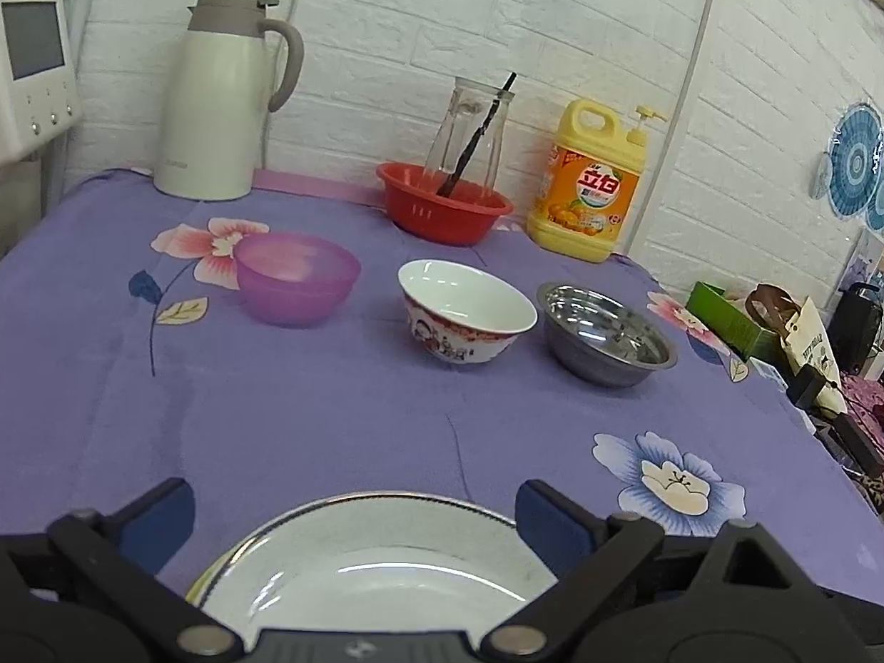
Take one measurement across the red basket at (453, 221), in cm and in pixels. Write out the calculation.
True span ≈ 13.8 cm
Opposite edges: (385, 190), (493, 224)
Apparent span = √((493 - 385)² + (224 - 190)²) = 113 px
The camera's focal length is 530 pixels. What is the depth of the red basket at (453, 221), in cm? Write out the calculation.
Distance from the camera = focal length × true span / apparent span = 530 × 13.8 / 113 = 64.7 cm
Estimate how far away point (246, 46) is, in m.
0.518
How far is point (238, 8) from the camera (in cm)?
49.3
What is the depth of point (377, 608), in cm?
20.1
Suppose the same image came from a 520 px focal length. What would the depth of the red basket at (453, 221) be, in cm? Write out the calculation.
Distance from the camera = focal length × true span / apparent span = 520 × 13.8 / 113 = 63.5 cm
